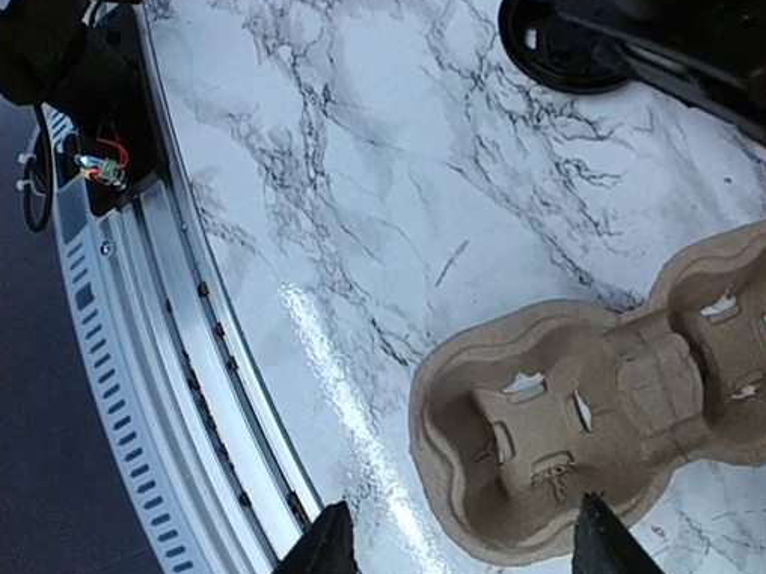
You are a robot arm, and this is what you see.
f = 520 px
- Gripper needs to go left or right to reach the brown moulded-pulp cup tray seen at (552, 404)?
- Right.
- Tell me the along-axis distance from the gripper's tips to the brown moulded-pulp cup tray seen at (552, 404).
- About 12.9 cm.
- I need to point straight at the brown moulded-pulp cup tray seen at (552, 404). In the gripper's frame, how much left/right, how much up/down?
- 4.5 cm right, then 8.1 cm down.
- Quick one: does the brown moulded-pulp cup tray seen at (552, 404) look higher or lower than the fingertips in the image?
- Higher.
